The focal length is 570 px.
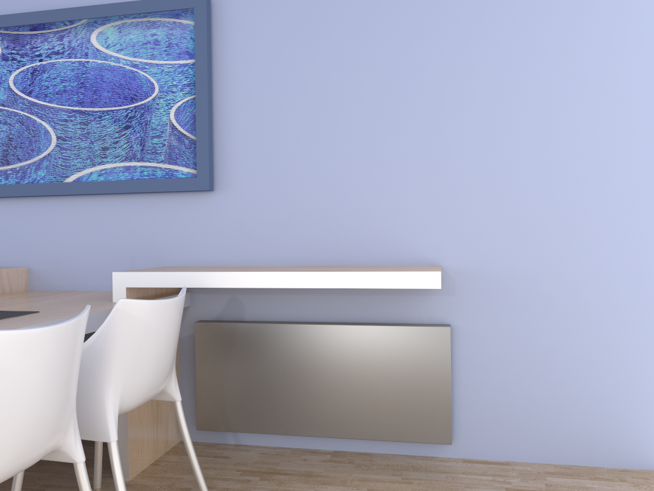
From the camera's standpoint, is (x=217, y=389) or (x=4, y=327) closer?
(x=4, y=327)

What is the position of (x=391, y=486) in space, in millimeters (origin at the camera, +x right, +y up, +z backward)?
(248, -933, -2192)

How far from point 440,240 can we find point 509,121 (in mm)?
580

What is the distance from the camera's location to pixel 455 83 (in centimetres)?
245

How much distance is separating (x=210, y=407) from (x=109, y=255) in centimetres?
90

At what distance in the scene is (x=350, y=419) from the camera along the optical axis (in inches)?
97.6

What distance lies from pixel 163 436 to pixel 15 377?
1449 millimetres

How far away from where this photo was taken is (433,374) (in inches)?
94.7

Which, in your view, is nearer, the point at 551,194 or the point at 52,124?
the point at 551,194

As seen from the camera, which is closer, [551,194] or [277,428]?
[551,194]

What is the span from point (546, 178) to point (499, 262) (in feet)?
1.32

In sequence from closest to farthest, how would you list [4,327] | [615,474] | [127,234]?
[4,327] < [615,474] < [127,234]

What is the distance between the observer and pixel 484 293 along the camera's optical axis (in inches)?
95.9

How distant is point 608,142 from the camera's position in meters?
2.33

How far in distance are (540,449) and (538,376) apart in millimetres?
309

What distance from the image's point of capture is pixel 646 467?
7.61 feet

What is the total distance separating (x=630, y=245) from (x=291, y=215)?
1441mm

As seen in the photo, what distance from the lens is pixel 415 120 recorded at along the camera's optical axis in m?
2.48

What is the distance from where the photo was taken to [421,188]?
2.48 meters

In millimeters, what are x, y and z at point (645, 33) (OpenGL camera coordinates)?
(1291, 859, -2297)

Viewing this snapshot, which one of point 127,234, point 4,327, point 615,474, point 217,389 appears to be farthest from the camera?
point 127,234

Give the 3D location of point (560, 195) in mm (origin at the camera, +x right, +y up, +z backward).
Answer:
(977, 210, -2370)

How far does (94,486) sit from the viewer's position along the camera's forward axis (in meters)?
2.21
